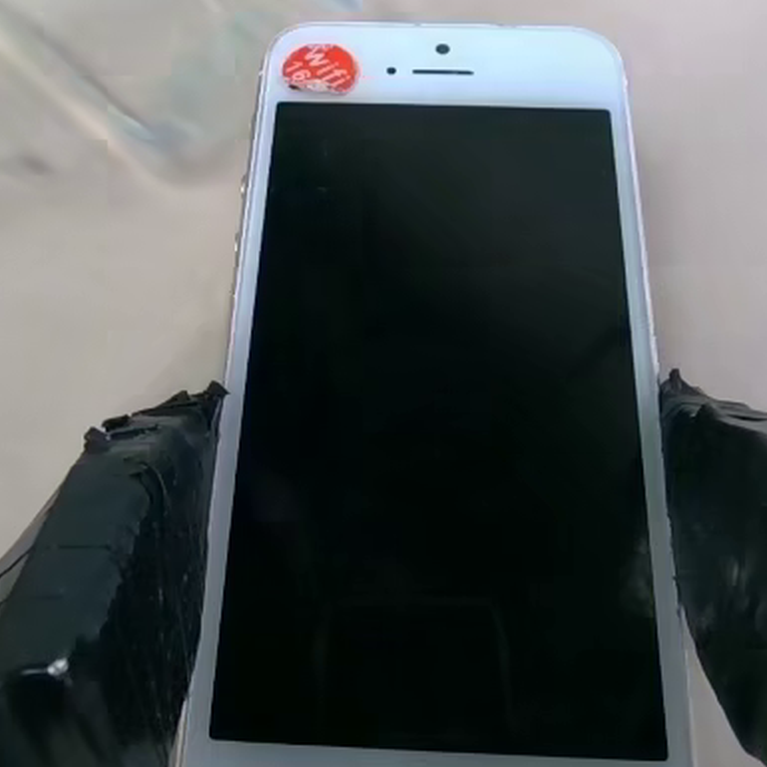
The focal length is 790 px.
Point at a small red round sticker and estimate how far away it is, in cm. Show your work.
Position in the image: (319, 68)
Edges: (279, 69), (357, 69)
Apparent span = 357 - 279 = 78 px
Actual span ≈ 1.3 cm
Depth = focal length × actual span / apparent span = 790 × 1.3 / 78 = 13.2 cm
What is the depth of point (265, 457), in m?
0.099
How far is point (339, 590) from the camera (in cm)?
9.2
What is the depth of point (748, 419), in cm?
8.5
